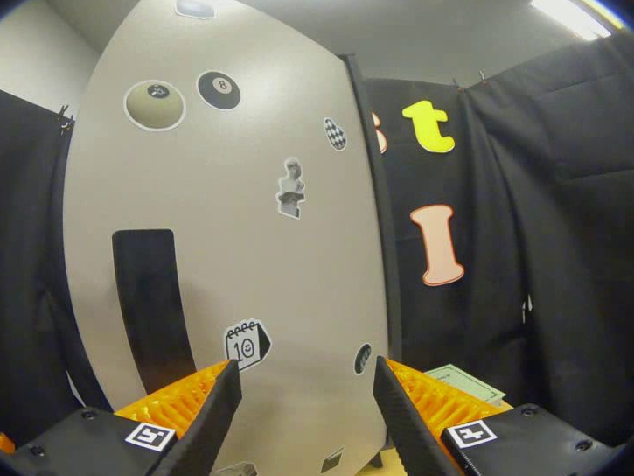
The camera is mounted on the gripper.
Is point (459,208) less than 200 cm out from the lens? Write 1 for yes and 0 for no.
1

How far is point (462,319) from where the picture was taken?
~87.6 cm

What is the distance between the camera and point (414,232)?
~90.0 cm

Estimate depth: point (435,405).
~8.9 cm

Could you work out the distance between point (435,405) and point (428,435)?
~2.3 cm

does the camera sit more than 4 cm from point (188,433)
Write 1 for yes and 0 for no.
1

